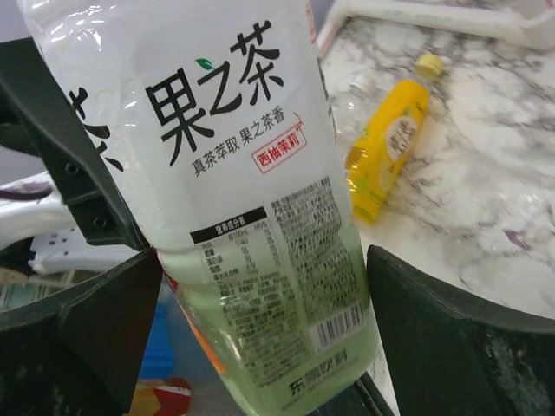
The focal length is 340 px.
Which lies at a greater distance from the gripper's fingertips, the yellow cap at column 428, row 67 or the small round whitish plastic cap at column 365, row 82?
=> The small round whitish plastic cap.
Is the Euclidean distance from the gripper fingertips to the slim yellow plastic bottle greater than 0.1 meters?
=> Yes.
